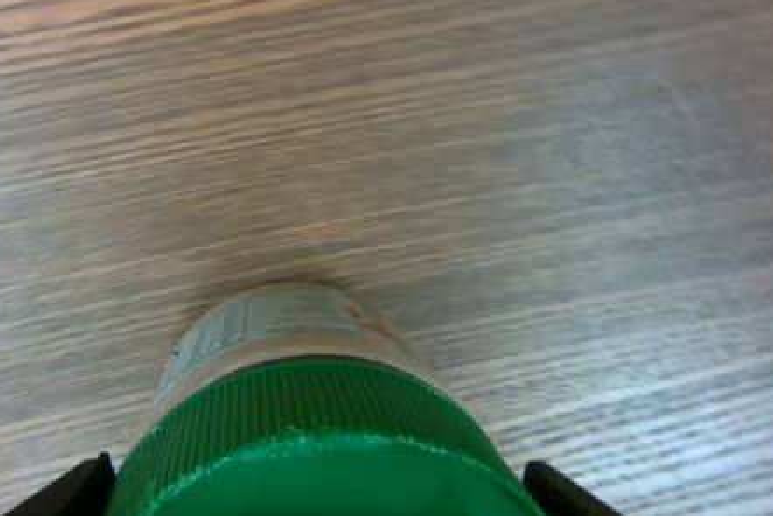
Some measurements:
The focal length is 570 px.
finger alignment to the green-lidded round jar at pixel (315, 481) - right: 0.0 in / up: 0.9 in
